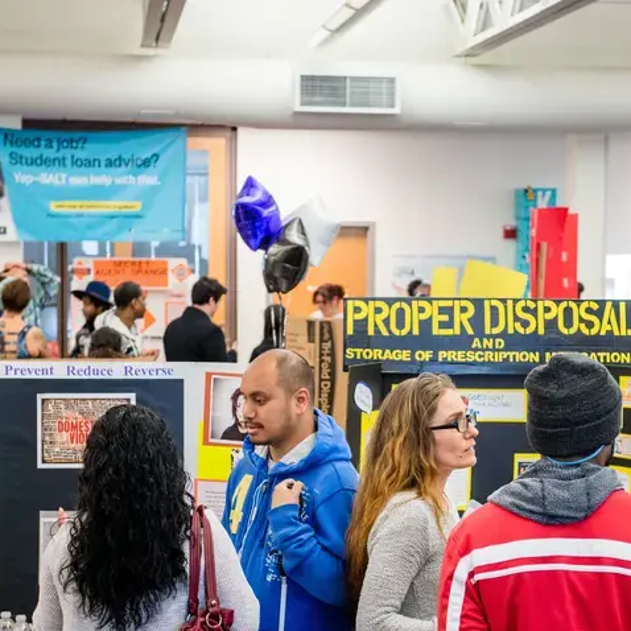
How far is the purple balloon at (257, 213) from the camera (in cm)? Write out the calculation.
Endpoints: (246, 177), (277, 240)
Actual span: about 26.3 cm
Span in pixels = sqrt((277 - 246)^2 + (240 - 177)^2) = 70 px
Focal length: about 1250 px
Depth = focal length * actual span / span in pixels = 1250 * 26.3 / 70 = 469.6 cm
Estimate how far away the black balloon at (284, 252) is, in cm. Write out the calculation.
Endpoints: (287, 221), (287, 293)
Actual span: about 26.5 cm
Span in pixels = 293 - 221 = 72 px
Depth = focal length * actual span / span in pixels = 1250 * 26.5 / 72 = 460.1 cm
